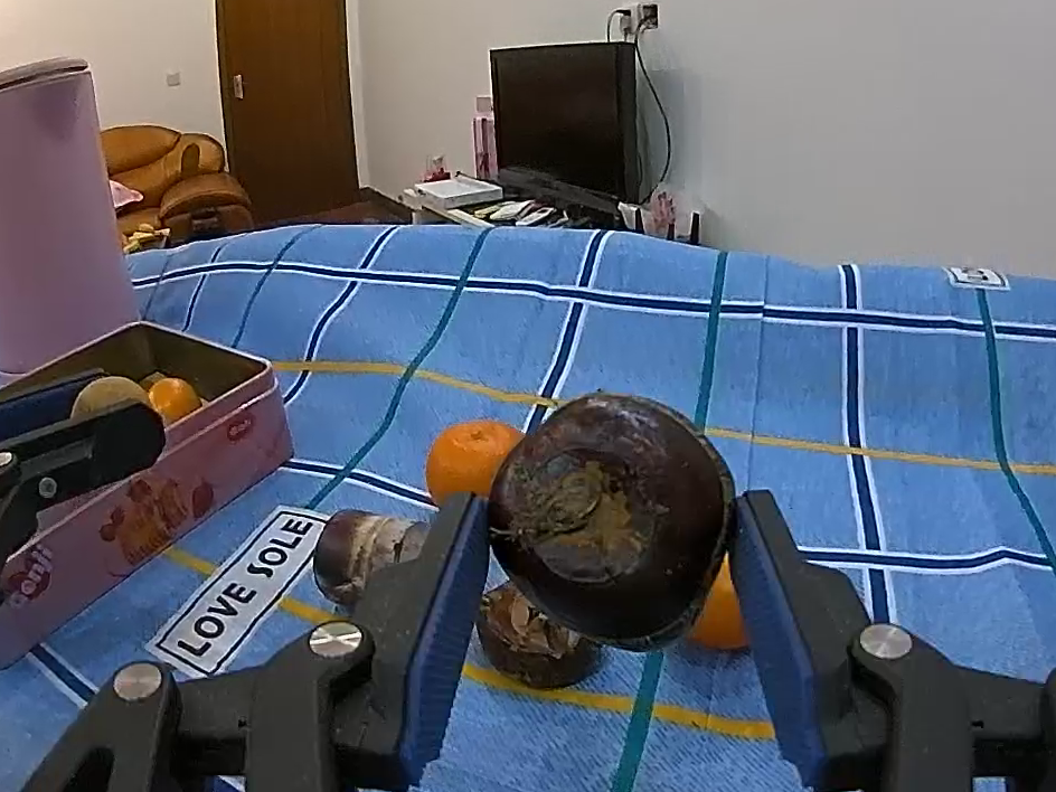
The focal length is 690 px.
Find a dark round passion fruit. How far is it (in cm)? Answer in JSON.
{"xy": [611, 507], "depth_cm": 11.0}
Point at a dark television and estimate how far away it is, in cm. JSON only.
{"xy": [568, 123], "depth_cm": 199.1}
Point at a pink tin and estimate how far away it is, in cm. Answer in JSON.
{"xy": [90, 541], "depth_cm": 20.5}
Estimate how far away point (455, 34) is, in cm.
277.9
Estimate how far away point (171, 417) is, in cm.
29.4
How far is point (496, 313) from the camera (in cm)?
39.3
